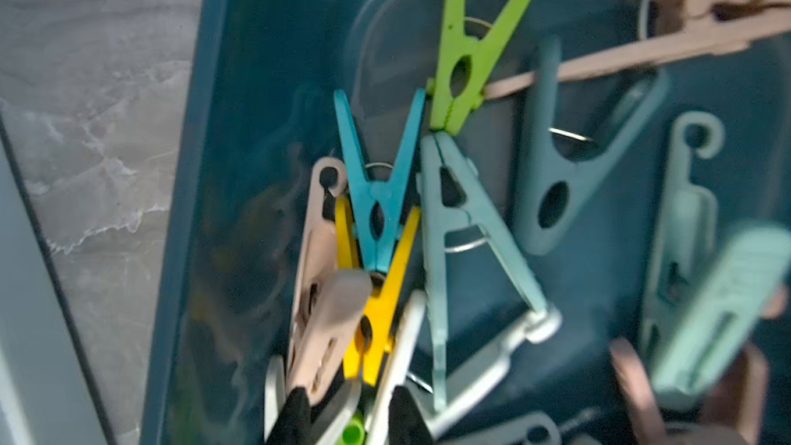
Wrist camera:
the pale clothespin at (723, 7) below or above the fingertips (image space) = above
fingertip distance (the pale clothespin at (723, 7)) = 139 millimeters
